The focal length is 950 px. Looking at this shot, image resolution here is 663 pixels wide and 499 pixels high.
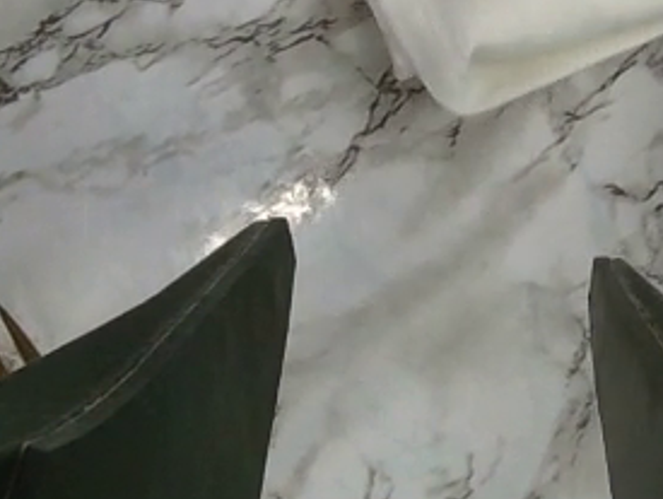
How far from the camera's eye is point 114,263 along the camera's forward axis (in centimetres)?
21.6

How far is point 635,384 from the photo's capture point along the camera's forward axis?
10.2 centimetres

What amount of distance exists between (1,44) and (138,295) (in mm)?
61

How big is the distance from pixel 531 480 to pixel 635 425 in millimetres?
193

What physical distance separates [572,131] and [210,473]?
189mm

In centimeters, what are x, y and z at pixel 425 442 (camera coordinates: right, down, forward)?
(2.6, 5.3, 26.5)

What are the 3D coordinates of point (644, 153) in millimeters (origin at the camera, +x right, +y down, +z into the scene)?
(98, -30, 284)

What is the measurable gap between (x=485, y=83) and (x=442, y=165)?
32 millimetres

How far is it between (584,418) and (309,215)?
0.386 feet

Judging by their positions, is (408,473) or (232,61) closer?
(232,61)

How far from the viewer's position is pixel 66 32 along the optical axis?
0.665 ft

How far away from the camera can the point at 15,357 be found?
0.211 m

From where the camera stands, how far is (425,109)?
245 mm

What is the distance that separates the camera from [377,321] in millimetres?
250

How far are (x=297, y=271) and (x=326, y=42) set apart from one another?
56mm

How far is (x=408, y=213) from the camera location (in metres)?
0.248

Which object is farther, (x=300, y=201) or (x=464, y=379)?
(x=464, y=379)

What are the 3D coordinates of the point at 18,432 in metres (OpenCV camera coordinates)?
(-0.026, 0.015, 0.086)

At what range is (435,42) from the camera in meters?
0.219

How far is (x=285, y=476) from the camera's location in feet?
0.808

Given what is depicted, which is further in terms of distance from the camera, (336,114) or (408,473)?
(408,473)
